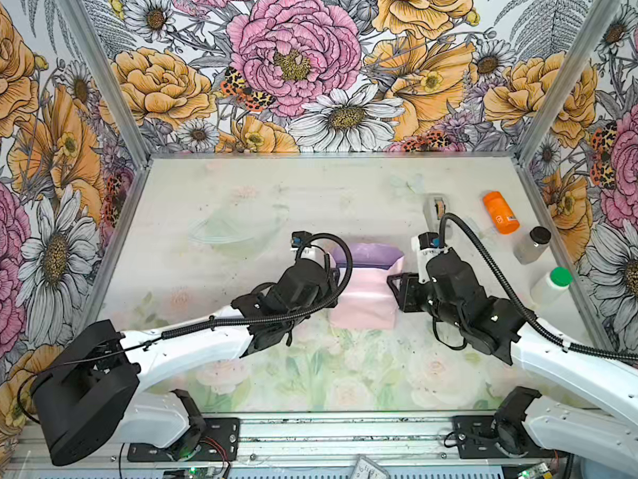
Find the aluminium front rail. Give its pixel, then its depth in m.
(295, 437), 0.771 m
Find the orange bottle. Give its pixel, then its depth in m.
(505, 221), 1.035 m
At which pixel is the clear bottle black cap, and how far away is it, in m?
(527, 250), 0.963 m
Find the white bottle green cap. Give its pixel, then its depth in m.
(552, 287), 0.869 m
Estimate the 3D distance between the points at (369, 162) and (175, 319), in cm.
70.7
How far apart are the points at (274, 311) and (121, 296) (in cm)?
49.7
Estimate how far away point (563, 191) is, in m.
1.105
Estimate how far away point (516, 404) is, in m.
0.669
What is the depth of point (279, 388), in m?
0.812
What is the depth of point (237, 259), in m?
1.011
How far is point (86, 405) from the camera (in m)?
0.420
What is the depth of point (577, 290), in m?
1.008
